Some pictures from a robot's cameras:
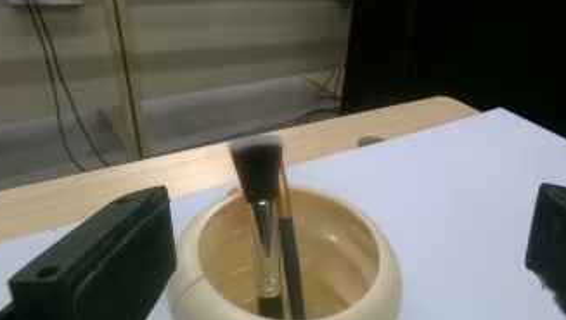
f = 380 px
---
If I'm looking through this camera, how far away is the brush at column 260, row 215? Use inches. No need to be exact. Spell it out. seven inches
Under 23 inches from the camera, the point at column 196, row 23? nope
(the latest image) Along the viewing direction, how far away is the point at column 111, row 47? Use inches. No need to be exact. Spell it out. fifty inches
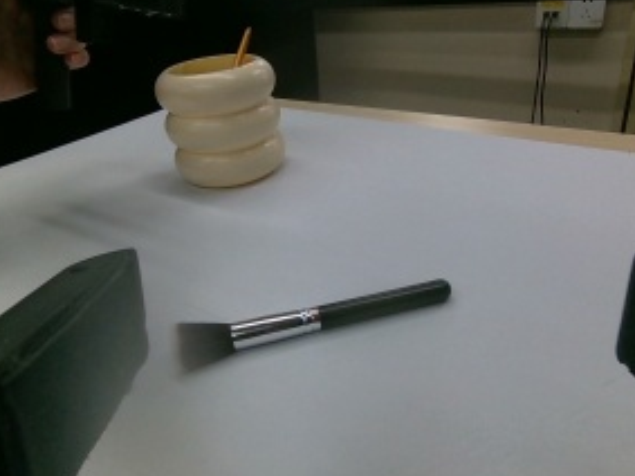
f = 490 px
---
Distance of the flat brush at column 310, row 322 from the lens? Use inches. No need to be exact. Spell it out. ten inches
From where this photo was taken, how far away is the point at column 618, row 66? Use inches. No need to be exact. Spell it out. fifty-one inches
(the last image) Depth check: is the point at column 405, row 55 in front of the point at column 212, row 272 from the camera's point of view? nope
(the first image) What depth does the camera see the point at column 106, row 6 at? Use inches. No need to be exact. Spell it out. forty-eight inches
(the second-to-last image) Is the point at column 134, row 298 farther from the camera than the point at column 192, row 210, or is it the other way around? the point at column 192, row 210
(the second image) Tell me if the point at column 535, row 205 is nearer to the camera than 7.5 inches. nope
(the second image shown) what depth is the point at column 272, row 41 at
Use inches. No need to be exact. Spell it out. fifty-five inches
